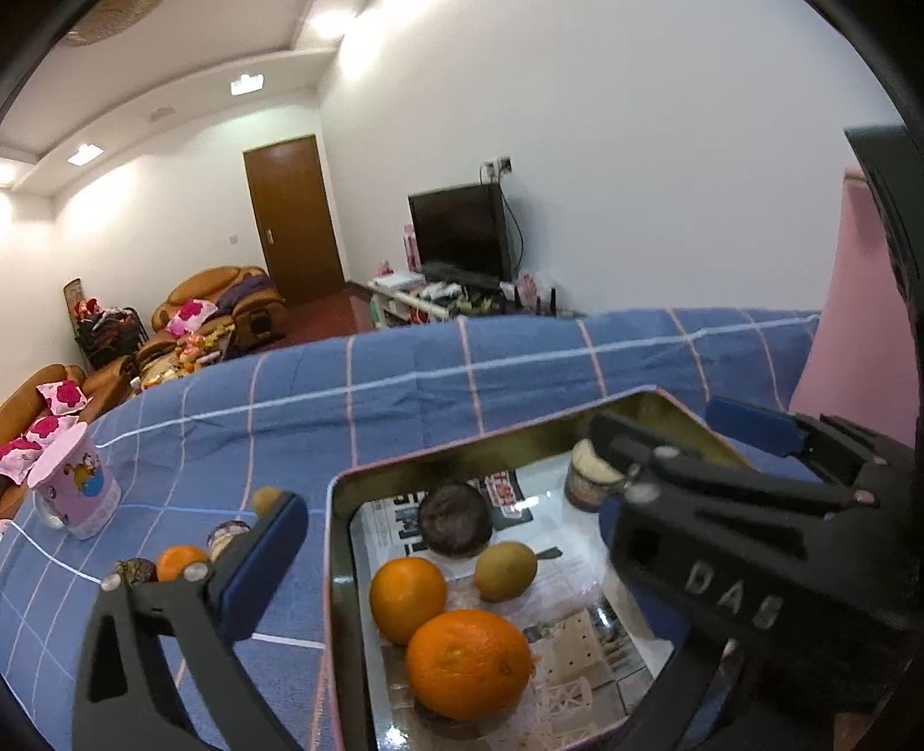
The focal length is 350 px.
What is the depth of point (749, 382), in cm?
21.8
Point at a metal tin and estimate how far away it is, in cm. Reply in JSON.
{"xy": [341, 520], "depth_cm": 16.4}
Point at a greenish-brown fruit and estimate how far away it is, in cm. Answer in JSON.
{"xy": [506, 569], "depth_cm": 13.9}
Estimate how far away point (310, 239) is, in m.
3.711
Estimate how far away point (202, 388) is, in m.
0.273
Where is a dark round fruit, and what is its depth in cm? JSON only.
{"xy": [457, 520], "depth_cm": 16.4}
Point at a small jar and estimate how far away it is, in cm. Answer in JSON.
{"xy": [589, 477], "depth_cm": 16.8}
